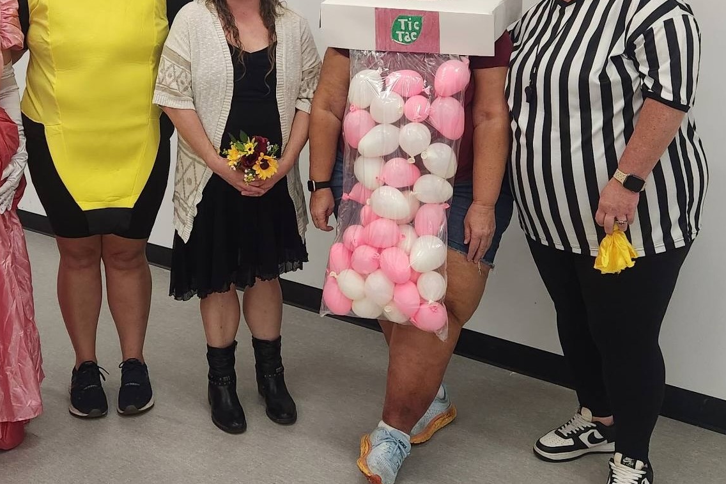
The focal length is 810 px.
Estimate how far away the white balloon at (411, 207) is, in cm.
197.2
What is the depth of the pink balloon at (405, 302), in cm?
195.9
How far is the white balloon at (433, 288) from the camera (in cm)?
196.5
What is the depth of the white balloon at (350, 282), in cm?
201.6
